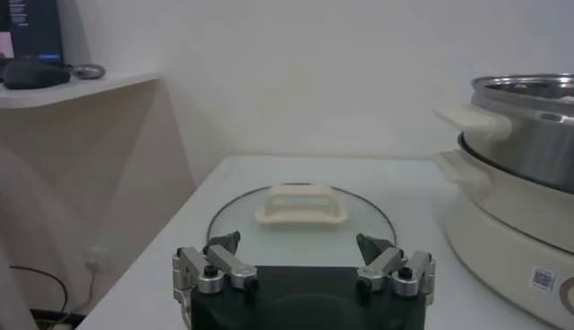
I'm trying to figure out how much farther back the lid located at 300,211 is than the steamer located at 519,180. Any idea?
around 15.6 centimetres
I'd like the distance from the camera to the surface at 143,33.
around 68.2 centimetres
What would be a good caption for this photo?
A robotic gripper faces a clear lid on a white table beside a cream cooker.
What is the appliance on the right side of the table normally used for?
Cooking food
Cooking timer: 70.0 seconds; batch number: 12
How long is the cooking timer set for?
70.0 seconds
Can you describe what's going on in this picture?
A dark two-fingered gripper reaches over a white tabletop where a clear round lid with a cream handle is lying. A cream cooking appliance with a metal pot on top stands on the right. On the left, a white shelf holds a few dark items in front of a pale wall.
